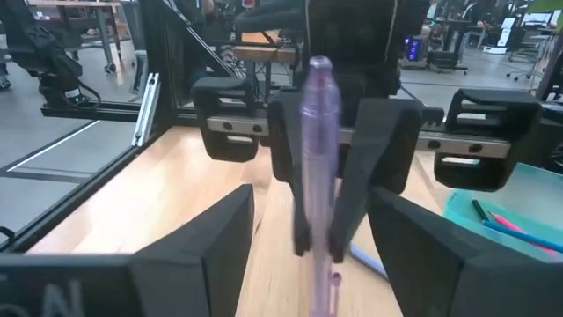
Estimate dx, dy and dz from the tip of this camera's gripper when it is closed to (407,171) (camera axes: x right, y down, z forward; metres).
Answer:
(0.058, -0.011, 0.046)

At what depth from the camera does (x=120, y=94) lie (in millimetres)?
2905

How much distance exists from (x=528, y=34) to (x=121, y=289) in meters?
6.07

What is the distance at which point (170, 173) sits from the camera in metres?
0.45

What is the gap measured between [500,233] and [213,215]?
15.31 inches

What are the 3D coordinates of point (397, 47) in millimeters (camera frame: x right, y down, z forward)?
(65, -62, 159)

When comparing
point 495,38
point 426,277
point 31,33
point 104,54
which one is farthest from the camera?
point 495,38

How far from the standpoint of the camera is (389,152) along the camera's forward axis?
14.2cm

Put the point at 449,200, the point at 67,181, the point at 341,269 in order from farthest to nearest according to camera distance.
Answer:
the point at 67,181 → the point at 449,200 → the point at 341,269

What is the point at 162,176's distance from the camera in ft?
1.42

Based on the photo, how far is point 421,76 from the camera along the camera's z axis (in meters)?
4.13

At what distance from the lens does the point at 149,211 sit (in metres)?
0.36

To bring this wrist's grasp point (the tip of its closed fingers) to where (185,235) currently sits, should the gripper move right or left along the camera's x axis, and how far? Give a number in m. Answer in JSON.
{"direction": "left", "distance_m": 0.033}

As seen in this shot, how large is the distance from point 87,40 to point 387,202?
4.78 metres

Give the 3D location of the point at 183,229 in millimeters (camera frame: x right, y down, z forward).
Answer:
(-24, 18, 71)

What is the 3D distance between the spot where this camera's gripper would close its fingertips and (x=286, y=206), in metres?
0.28

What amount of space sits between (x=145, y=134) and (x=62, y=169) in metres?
1.91

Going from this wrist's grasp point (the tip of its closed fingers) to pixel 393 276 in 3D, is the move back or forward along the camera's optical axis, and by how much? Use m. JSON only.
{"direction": "back", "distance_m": 0.022}

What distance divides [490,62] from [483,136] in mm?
5598

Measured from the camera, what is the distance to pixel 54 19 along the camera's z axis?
3.38 meters

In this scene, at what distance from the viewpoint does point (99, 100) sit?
65.1cm

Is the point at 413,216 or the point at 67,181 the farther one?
the point at 67,181

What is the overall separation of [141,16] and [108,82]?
3.15 m

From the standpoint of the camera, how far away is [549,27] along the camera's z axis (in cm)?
419.0

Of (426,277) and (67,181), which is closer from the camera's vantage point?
(426,277)

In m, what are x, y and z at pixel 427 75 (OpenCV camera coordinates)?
(2.149, -1.215, 4.196)

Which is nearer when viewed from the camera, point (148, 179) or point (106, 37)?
point (148, 179)
